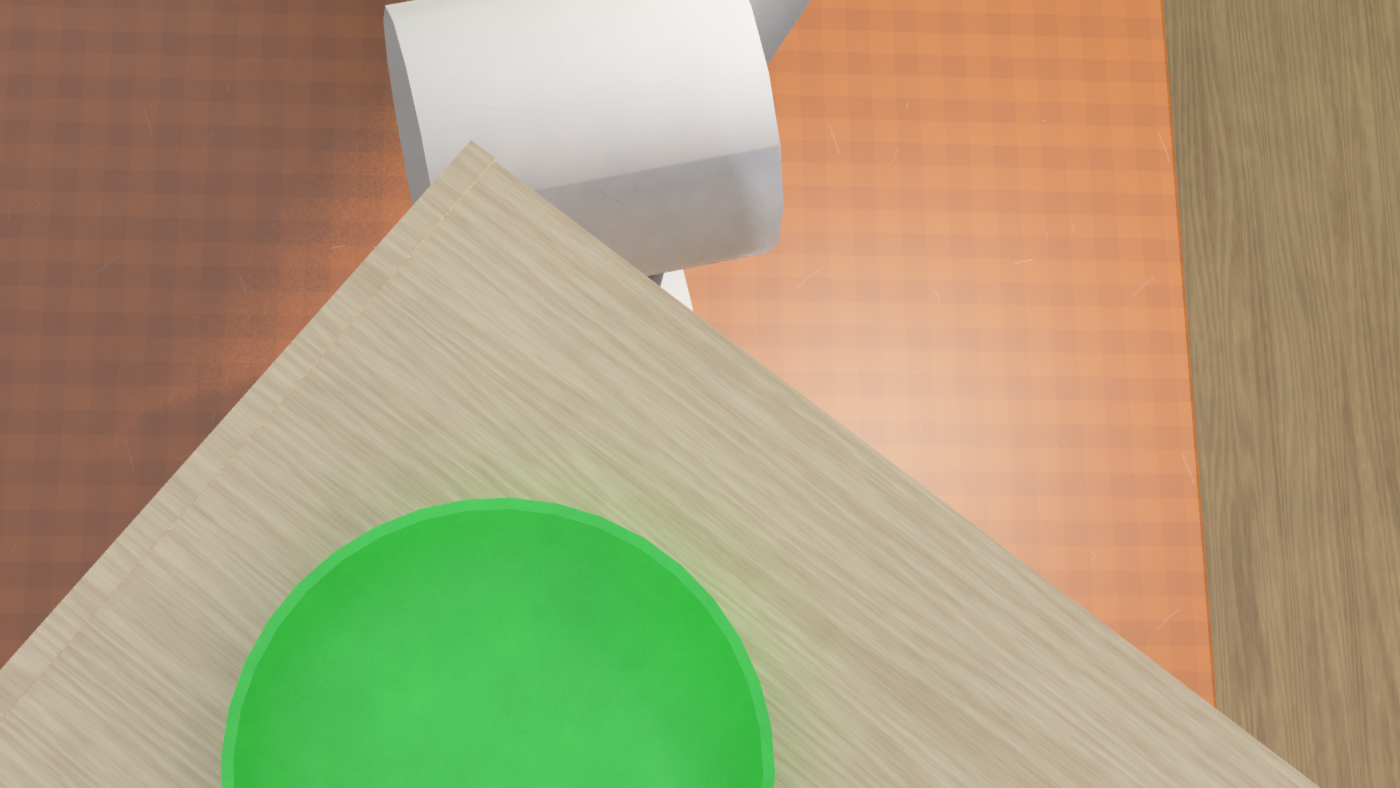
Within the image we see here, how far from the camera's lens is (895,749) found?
2.154 ft

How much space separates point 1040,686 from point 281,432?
21.1 cm

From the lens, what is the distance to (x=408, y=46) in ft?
2.666

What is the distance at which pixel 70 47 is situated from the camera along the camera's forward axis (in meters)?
1.242

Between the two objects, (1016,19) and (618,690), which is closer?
(618,690)

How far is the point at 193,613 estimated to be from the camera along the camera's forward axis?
0.649m

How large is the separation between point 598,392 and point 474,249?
0.052 meters

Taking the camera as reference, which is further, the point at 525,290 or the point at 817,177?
the point at 817,177

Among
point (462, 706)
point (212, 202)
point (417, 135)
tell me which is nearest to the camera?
point (462, 706)

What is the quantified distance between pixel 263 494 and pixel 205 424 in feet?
1.789

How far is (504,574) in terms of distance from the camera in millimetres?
649

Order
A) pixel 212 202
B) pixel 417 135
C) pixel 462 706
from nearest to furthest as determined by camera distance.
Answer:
pixel 462 706, pixel 417 135, pixel 212 202

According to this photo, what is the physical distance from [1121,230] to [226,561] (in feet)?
2.332

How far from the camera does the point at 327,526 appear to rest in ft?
2.162

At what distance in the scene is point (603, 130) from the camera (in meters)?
0.811

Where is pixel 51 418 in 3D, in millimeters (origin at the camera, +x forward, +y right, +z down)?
(1185, -304, 11)

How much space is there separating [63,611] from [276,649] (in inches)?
2.41

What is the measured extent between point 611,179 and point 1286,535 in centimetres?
145.5

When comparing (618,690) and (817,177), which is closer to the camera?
(618,690)

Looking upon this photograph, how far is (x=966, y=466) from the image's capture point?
1.223 m

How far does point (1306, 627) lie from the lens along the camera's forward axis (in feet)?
7.002

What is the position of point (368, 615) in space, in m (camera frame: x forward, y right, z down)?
(0.641, -0.084, 0.056)

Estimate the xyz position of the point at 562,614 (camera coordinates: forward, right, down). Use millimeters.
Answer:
(651, -35, 57)
